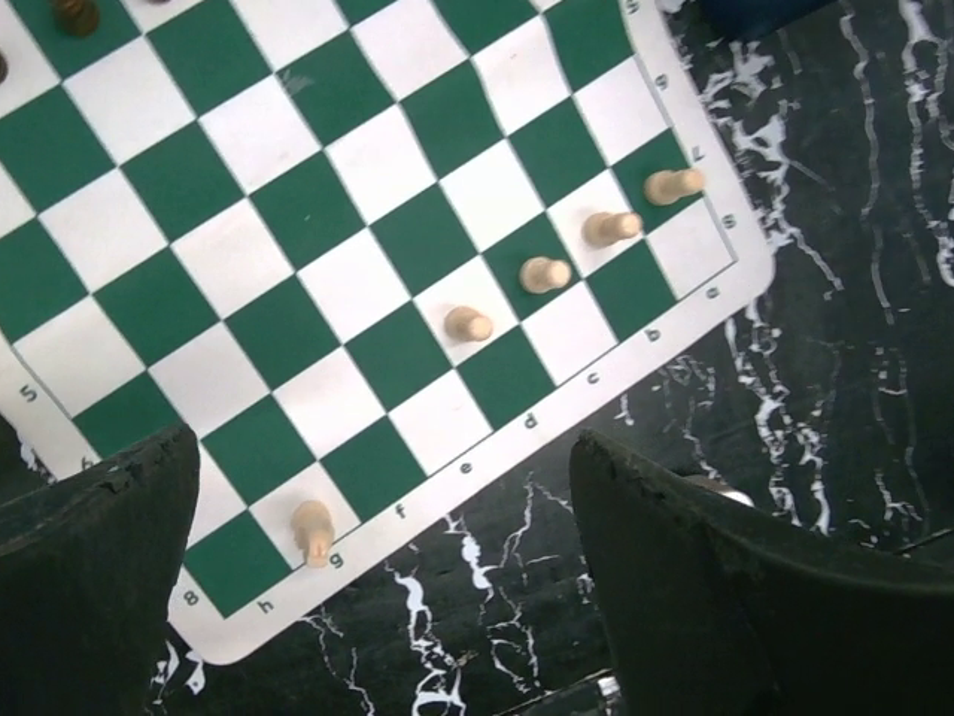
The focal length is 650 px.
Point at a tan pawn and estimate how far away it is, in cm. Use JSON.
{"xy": [670, 185], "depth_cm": 28.7}
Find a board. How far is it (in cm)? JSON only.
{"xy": [187, 224], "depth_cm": 26.3}
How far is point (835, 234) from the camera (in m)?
0.33
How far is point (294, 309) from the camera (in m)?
0.28
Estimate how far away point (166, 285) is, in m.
0.27
